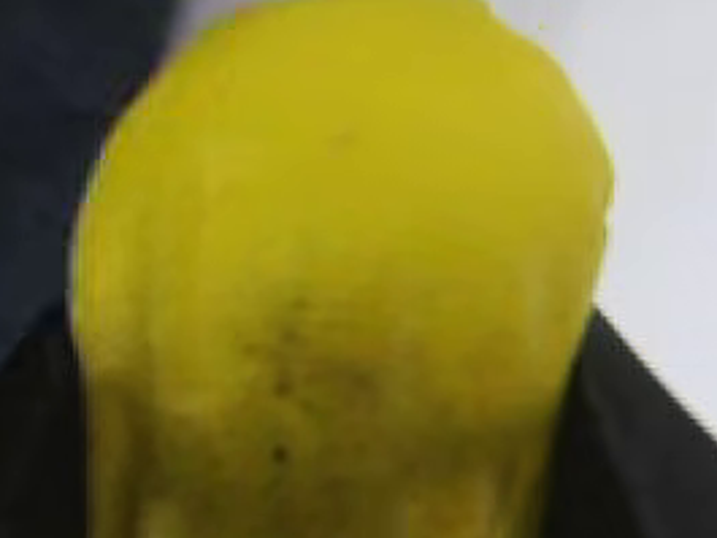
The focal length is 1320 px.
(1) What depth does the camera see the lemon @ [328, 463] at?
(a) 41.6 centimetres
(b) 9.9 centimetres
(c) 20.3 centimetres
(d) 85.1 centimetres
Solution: b
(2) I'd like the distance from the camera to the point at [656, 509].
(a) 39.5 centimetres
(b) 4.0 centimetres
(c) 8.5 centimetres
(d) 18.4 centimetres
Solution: c
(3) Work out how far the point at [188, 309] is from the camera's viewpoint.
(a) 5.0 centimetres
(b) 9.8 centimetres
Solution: b
